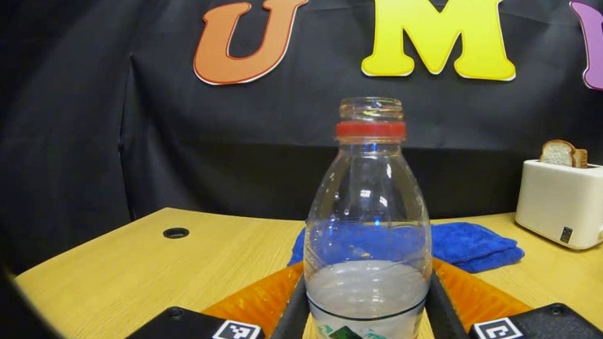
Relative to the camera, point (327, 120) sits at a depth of 480 millimetres.
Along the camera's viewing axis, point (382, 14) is 428 millimetres out.
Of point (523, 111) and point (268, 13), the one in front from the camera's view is point (523, 111).
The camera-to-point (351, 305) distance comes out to 94 millimetres.
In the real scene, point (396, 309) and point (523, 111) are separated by 544 millimetres, point to point.
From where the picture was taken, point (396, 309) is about 91 millimetres away.
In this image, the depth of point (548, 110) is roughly 360 millimetres.
